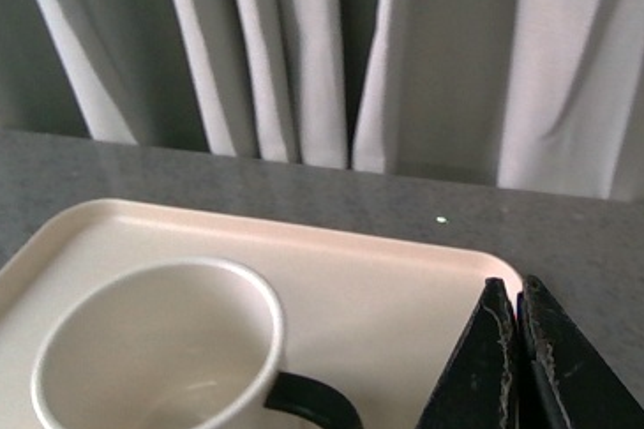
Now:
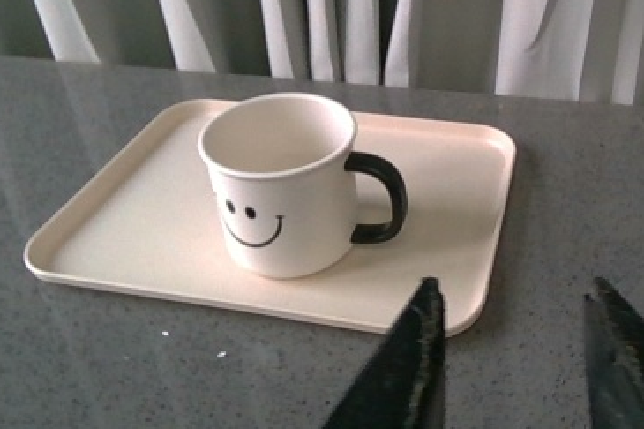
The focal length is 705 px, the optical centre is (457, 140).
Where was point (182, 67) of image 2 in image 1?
[95, 136]
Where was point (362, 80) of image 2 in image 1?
[324, 162]
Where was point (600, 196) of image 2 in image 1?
out of view
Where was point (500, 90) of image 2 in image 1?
[505, 183]
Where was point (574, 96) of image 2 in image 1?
[603, 193]
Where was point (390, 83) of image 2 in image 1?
[361, 168]
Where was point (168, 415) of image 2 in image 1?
out of view
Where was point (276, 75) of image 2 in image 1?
[214, 150]
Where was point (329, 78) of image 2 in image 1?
[281, 158]
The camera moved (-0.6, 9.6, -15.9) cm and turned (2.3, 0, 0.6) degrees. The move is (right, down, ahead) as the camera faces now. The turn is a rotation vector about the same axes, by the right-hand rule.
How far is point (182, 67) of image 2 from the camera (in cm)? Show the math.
In image 1: (95, 136)
Lens distortion: small
With the camera's turn undone = (95, 136) rotated by (-2.3, 0, -0.6) degrees = (95, 168)
Shift in y = 168 − 67 = 101 px
Pixels from centre = 168 − 140 = 28 px
Depth = (focal length × move down − pixels from centre × move ahead) ÷ shift = (705 × 9.6 − 28 × (-15.9)) ÷ 101 = (6768 − (-445.2)) ÷ 101 = 7213.2 ÷ 101 = 71.4 cm
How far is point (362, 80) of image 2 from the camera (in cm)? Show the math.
In image 1: (324, 162)
Lens distortion: small
With the camera's turn undone = (324, 162) rotated by (-2.3, 0, -0.6) degrees = (324, 192)
Shift in y = 192 − 80 = 112 px
Pixels from centre = 192 − 140 = 52 px
Depth = (focal length × move down − pixels from centre × move ahead) ÷ shift = (705 × 9.6 − 52 × (-15.9)) ÷ 112 = (6768 − (-826.8)) ÷ 112 = 7594.8 ÷ 112 = 67.8 cm
